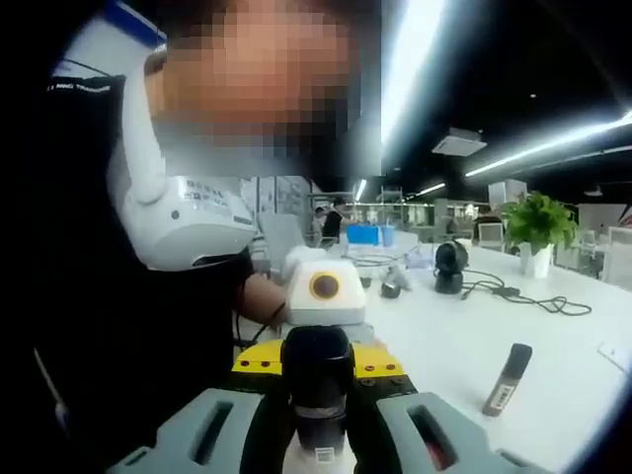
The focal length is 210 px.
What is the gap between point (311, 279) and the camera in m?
0.18

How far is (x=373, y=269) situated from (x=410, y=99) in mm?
2889

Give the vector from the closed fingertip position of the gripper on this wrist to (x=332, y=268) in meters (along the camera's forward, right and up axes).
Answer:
(0.055, -0.006, 0.033)

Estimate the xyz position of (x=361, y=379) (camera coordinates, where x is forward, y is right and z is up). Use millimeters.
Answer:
(70, 14, -54)

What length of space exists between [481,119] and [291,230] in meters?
3.46

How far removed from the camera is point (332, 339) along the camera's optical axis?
85mm

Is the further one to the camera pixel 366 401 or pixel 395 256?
pixel 395 256

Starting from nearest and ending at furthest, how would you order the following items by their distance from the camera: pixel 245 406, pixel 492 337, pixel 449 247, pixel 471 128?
pixel 245 406
pixel 492 337
pixel 449 247
pixel 471 128

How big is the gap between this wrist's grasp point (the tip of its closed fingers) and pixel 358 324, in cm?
7.1

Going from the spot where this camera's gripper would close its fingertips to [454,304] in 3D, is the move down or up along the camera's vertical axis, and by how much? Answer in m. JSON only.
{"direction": "down", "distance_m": 0.090}

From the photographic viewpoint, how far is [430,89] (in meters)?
2.00

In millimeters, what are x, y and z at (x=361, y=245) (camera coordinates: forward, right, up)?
(1457, 254, -16)

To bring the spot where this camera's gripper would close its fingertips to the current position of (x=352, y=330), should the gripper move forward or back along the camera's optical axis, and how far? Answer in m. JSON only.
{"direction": "forward", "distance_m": 0.056}

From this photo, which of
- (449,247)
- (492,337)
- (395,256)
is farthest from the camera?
(395,256)

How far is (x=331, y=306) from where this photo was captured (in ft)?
0.60

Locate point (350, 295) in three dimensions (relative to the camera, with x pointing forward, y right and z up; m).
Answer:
(0.185, 0.022, -0.048)

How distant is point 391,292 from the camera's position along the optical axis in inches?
19.46

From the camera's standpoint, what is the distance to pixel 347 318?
0.19 metres

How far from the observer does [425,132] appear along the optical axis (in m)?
3.24

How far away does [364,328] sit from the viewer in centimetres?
18.9

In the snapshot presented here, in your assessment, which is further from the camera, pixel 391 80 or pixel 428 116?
pixel 428 116

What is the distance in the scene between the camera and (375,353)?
8.8 cm

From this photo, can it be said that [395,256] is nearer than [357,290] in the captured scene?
No

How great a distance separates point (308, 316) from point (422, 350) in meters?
0.20

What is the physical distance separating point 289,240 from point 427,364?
133.8cm

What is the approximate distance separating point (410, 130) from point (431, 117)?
0.62 m

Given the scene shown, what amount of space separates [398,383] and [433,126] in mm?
4057
